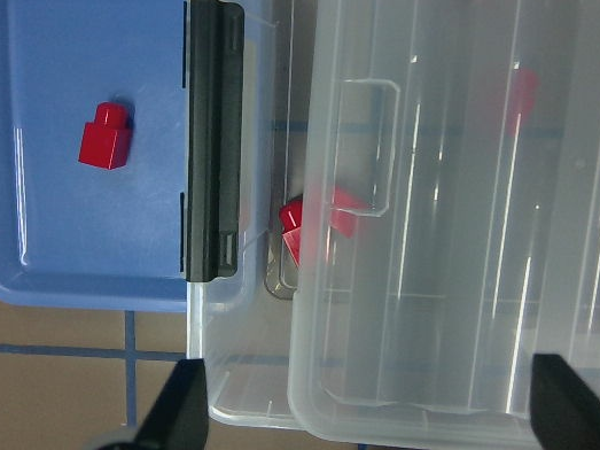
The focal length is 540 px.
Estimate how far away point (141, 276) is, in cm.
54.1
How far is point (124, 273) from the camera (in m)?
0.542
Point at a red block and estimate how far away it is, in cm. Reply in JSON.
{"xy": [106, 139], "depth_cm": 49.2}
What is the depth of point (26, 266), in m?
0.542
